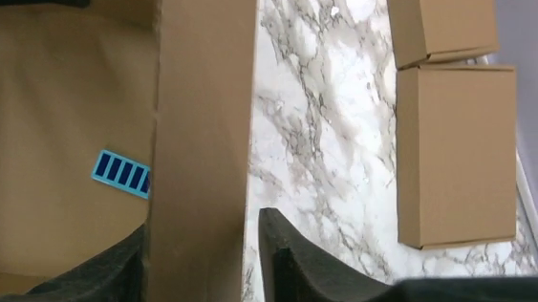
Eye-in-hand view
Operator: What distance separates the cardboard located at [139, 76] from the camera? In millimeters, please. A rough figure will do.
Robot: 360 mm.
Operator: If I wanted my jaws lined up with the box located at [456, 110], how far would I slide sideways? In millimeters, please. A rough figure will do.
Robot: Right: 256 mm.
Operator: What lateral offset separates the cardboard located at [139, 76] from the gripper's fingertips? In millimeters, please. A rough figure will do.
Robot: Left: 80 mm.
Operator: How far past the fingertips, in the pointing direction, is the box located at [456, 110]? In millimeters, please. A rough figure will do.
Robot: 225 mm.
